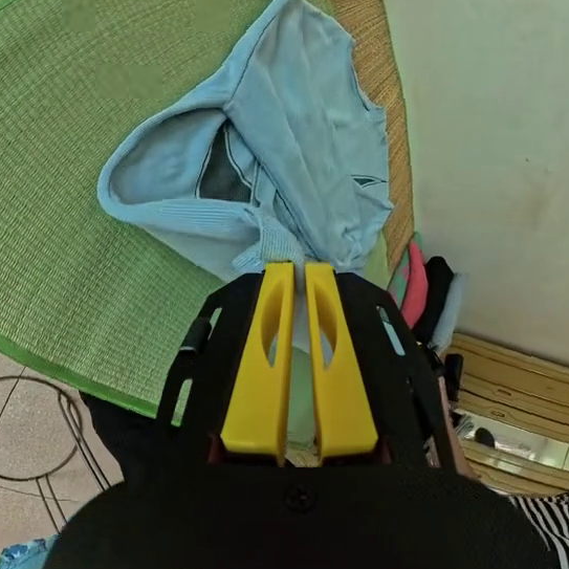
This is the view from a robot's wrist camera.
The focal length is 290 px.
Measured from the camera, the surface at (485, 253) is one hundred seventeen centimetres away.
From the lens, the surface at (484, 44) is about fifty-two centimetres away.
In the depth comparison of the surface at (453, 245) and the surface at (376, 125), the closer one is the surface at (376, 125).
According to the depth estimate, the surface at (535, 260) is one hundred two centimetres from the camera.
